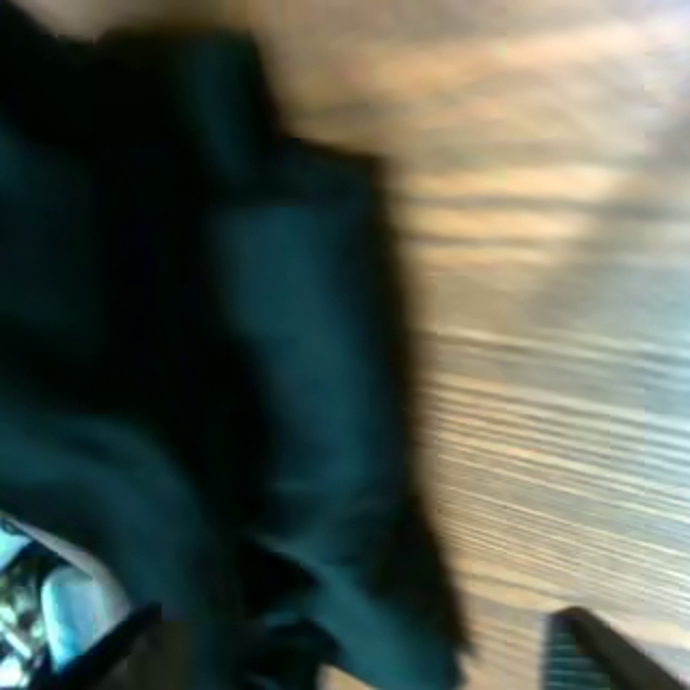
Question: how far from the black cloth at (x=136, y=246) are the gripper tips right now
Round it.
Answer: Approximately 0.10 m.

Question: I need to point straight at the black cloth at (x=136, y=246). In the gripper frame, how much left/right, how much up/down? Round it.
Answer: Left 0.05 m / up 0.03 m.

